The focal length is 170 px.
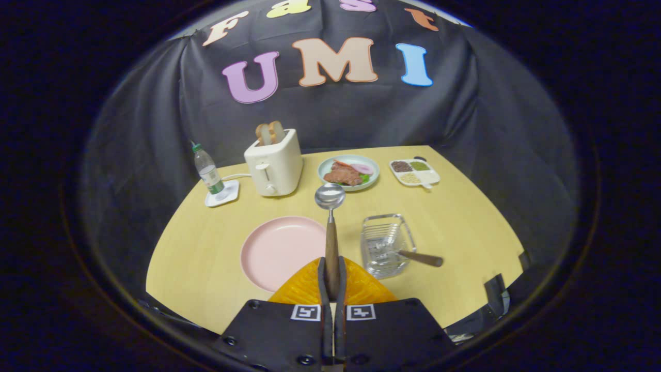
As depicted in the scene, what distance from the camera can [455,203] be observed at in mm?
408

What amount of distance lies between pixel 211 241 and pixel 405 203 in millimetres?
552

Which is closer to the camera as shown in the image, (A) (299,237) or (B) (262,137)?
(A) (299,237)

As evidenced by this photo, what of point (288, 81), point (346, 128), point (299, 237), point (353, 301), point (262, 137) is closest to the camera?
point (353, 301)

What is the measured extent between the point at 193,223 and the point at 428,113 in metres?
1.138

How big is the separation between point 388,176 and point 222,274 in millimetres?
585

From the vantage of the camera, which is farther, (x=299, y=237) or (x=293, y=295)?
(x=299, y=237)

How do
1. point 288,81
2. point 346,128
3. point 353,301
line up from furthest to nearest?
point 346,128
point 288,81
point 353,301

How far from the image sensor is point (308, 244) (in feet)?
1.144

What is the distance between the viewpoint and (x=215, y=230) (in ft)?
1.281

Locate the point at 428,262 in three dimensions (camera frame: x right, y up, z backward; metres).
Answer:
(0.102, -0.086, -0.147)

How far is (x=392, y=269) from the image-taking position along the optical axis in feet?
0.782

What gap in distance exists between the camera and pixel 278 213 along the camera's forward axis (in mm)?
445

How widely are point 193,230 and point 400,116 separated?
1.001 metres

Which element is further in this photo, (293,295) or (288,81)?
(288,81)

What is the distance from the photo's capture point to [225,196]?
514 mm

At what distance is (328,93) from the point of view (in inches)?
24.61

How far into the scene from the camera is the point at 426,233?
34.3cm

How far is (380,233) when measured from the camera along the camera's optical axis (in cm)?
31.1

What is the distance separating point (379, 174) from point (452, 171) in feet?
1.025

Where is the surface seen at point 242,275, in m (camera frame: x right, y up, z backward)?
(-0.197, -0.203, -0.285)

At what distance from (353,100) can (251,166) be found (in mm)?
555

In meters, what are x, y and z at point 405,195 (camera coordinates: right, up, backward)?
(0.209, -0.006, -0.465)
